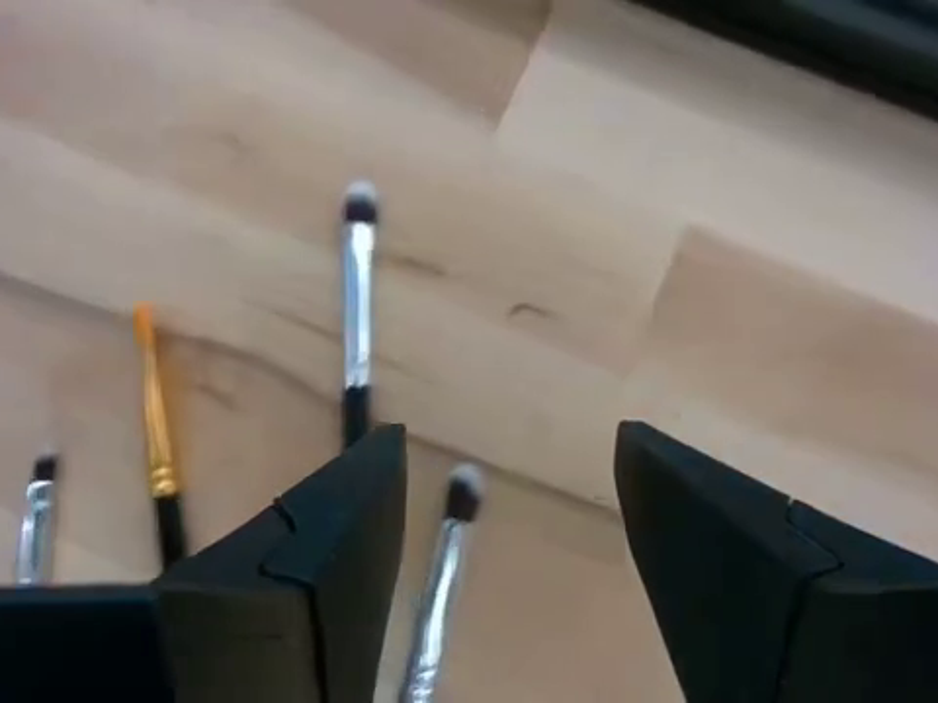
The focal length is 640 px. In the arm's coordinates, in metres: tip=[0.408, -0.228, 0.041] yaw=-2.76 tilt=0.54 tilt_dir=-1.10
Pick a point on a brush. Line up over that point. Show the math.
Brush: at (466, 487)
Going straight down, the gripper lands at: (519, 454)
Gap right in the image ≈ -0.013 m
Gap up in the image ≈ -0.008 m
Image right, in the arm's axes = (cos(yaw), sin(yaw)) = (cos(-2.76), sin(-2.76)) = (-0.928, -0.372)
Image up, in the arm's axes = (-sin(yaw), cos(yaw)) = (0.372, -0.928)
Move = gap right × image right + gap up × image up = -0.013 × (-0.928, -0.372) + (-0.008) × (0.372, -0.928) = (0.009, 0.012) m
New position = tip + move = (0.408, -0.228) + (0.009, 0.012) = (0.417, -0.216) m
Distance to move = √(0.009² + 0.012²) = 0.015 m
Lined up before the move (within 0.02 m)? 0.015 < 0.02, so yes
